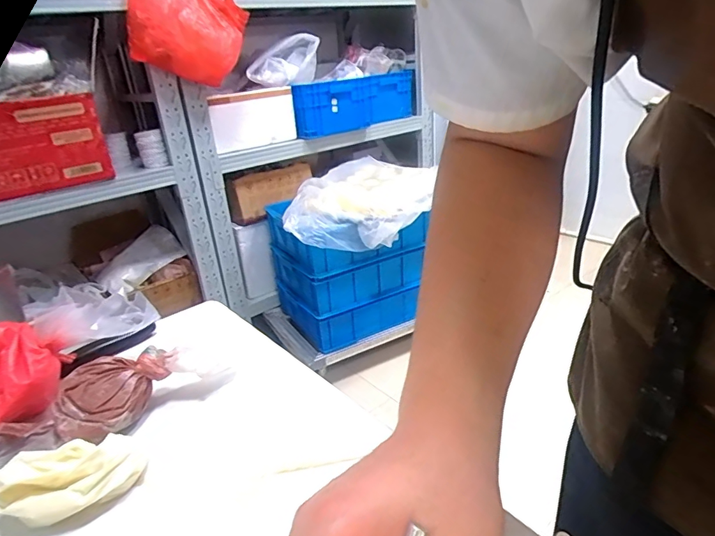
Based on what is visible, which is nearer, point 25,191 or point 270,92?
point 25,191

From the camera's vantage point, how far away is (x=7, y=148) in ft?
3.864

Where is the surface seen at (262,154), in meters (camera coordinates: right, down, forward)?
(-0.382, -0.455, 1.831)

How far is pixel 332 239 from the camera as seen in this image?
5.026 ft

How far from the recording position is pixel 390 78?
2.196 m

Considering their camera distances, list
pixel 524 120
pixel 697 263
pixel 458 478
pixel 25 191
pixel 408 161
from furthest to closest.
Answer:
pixel 408 161, pixel 25 191, pixel 697 263, pixel 524 120, pixel 458 478

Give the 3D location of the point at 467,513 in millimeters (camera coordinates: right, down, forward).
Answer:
(44, 99, 186)

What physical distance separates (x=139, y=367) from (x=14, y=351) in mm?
102

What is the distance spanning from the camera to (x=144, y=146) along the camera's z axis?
1548 millimetres

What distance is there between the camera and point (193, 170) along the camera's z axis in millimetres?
1611

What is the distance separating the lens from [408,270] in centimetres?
178.5

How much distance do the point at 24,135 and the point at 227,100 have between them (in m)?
0.707

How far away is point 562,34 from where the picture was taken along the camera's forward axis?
0.750 ft

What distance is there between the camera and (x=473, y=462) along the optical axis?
20.9 cm

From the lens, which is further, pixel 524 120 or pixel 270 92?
pixel 270 92

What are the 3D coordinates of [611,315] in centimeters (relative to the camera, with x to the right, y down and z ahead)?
(25.9, 4.9, 47.8)

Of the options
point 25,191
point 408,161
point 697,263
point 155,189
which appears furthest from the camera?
point 408,161

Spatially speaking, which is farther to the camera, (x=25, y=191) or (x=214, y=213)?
(x=214, y=213)

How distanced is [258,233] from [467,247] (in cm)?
168.0

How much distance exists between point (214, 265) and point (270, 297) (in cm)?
31.5

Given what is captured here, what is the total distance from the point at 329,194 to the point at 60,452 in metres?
1.432

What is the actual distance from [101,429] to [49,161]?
1218 mm

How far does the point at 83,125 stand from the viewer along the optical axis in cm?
138.1
